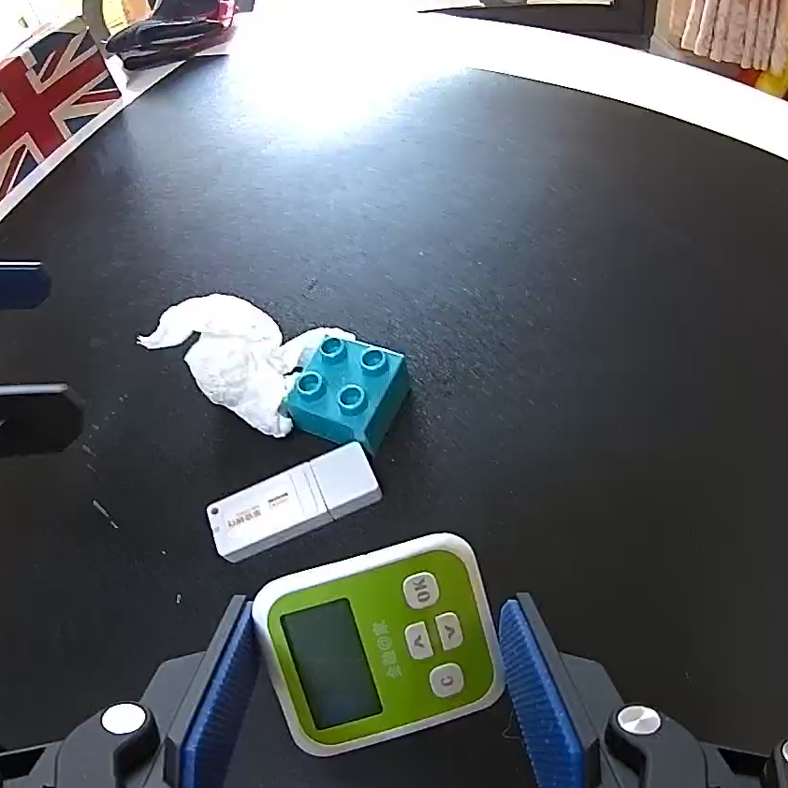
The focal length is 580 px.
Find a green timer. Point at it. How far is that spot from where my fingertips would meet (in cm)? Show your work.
Where the fingertips would meet: at (380, 627), depth ≈ 12.9 cm
Green timer: at (379, 645), depth ≈ 11.2 cm
Ahead = object depth - fingertip depth = 11.2 - 12.9 = -1.7 cm
Right of the fingertips ≈ 0.0 cm
Down from the fingertips ≈ -0.1 cm
Total distance = √(ahead² + right² + down²) = √((-1.7)² + 0.0² + (-0.1)²) = 1.7 cm
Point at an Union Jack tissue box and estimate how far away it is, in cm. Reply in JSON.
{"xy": [31, 109], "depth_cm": 33.2}
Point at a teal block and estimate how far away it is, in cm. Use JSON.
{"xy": [348, 396], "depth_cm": 18.5}
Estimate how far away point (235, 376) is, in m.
0.20
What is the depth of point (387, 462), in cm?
19.5
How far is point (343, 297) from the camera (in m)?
0.23
